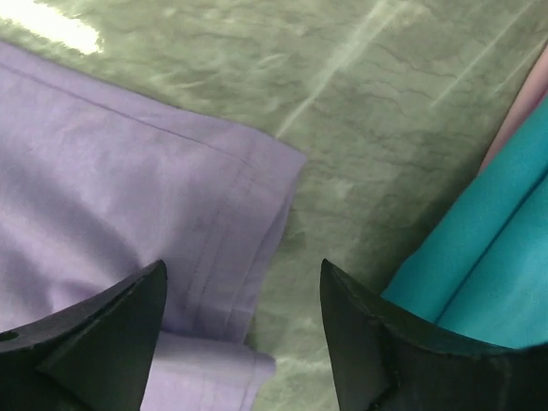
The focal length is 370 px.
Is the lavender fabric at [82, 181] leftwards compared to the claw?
yes

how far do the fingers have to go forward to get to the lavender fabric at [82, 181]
approximately 15 millimetres

